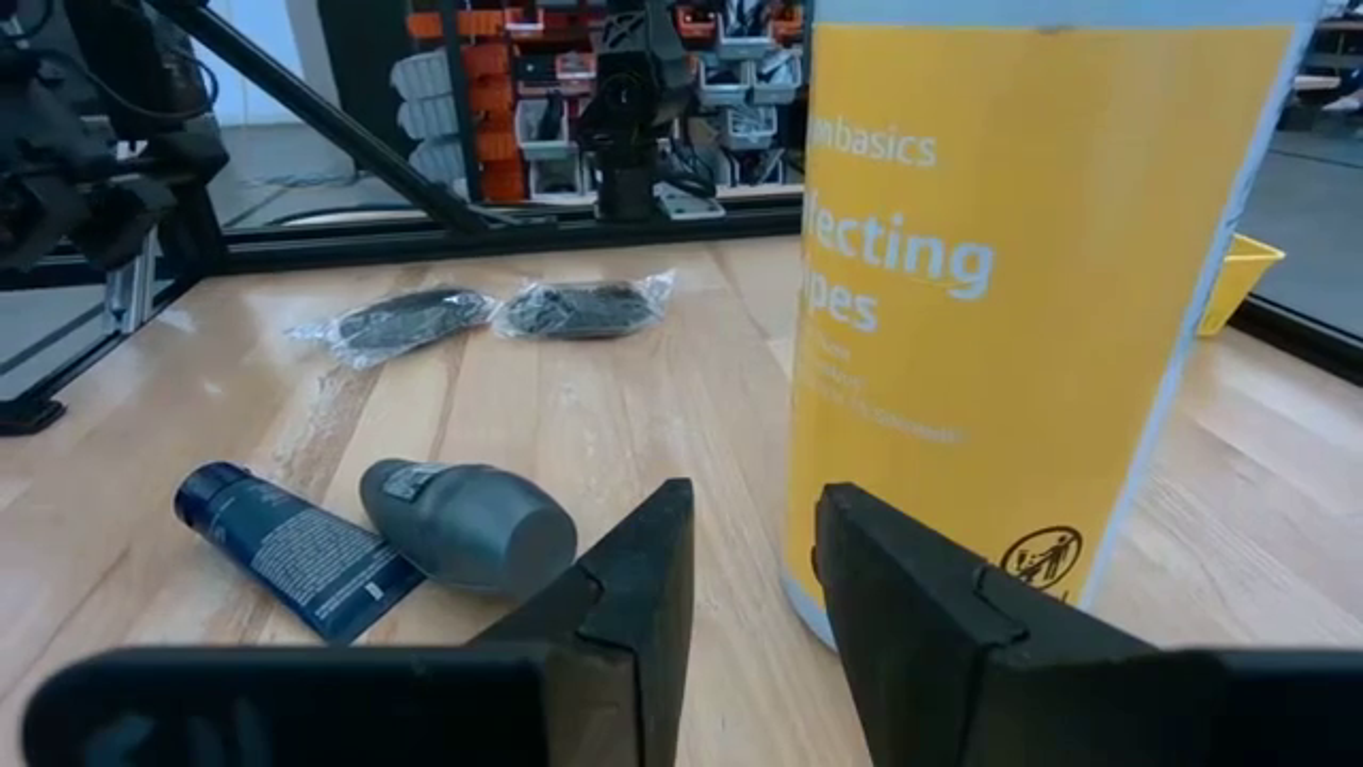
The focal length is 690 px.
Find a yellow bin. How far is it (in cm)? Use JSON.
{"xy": [1251, 256], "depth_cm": 39.4}
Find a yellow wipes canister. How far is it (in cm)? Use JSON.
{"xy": [1038, 131], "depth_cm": 13.6}
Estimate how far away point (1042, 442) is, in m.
0.169
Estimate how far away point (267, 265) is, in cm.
58.4
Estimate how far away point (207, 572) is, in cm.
27.3
